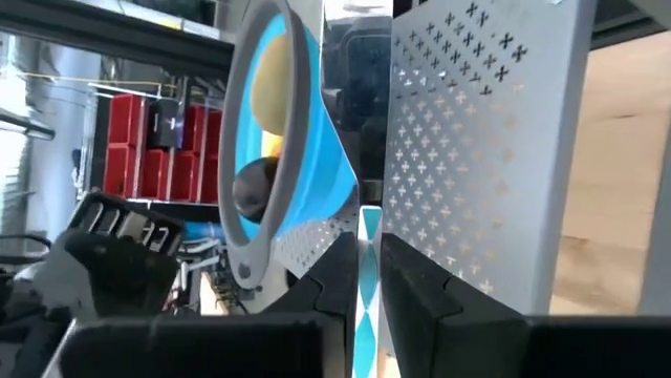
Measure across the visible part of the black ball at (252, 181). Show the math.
Physical span ≈ 4.9 cm
Edge pixels: (244, 216), (259, 158)
Span in pixels = √((259 − 244)² + (216 − 158)²) = 60 px
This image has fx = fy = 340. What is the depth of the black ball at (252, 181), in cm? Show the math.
Distance from the camera = focal length × physical span ÷ span in pixels = 340 × 4.9 ÷ 60 = 27.8 cm
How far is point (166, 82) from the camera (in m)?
4.025
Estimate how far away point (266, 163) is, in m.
0.276
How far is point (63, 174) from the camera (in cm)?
394.8
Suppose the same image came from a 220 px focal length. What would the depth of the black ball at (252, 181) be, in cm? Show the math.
Distance from the camera = focal length × physical span ÷ span in pixels = 220 × 4.9 ÷ 60 = 18.0 cm
